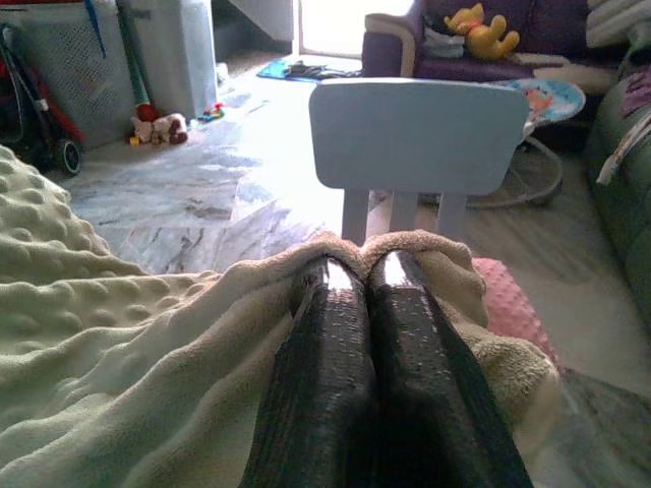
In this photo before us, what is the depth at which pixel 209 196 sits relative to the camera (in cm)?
149.1

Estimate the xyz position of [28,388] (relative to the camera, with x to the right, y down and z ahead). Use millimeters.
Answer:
(-102, 51, 142)

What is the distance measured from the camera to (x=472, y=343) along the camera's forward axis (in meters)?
0.098

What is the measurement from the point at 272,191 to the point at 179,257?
17.25 inches

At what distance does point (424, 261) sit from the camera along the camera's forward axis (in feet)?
0.381

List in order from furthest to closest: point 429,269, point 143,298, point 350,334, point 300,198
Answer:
point 300,198
point 143,298
point 429,269
point 350,334

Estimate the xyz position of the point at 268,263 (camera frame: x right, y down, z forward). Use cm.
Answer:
(-1.6, 0.6, 11.1)

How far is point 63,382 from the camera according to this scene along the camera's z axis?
14.4 cm

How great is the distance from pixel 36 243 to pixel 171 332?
14.8 centimetres

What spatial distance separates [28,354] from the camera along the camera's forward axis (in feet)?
0.498

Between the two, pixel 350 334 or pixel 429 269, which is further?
pixel 429 269

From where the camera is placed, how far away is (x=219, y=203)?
57.23 inches

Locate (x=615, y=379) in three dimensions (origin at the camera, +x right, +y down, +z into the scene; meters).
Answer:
(0.662, 0.320, 0.954)

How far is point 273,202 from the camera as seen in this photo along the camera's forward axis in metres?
1.468

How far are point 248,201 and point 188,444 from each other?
4.624 feet

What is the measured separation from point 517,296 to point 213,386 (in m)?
0.675

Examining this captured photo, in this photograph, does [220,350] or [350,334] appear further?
[220,350]

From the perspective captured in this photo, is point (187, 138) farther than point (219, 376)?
Yes

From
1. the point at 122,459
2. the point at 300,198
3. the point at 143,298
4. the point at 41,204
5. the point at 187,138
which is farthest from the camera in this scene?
the point at 187,138

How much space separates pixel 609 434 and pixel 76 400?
1.058 meters

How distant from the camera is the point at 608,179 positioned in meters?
1.204

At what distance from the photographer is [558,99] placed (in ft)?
4.664

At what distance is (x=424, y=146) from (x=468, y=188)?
4.45 inches
